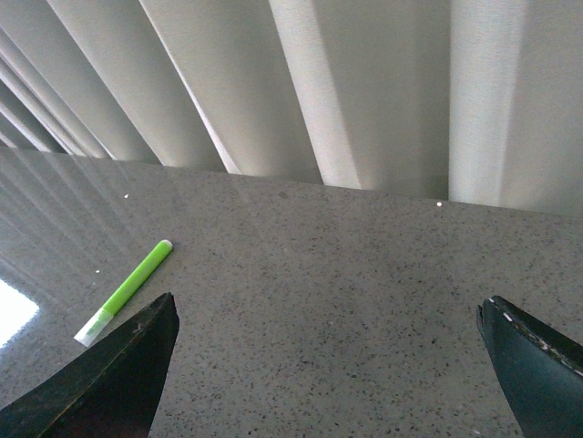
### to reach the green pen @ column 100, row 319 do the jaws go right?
no

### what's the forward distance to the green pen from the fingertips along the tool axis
18.8 centimeters

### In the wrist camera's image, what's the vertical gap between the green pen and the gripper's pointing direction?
down: 19.4 centimeters

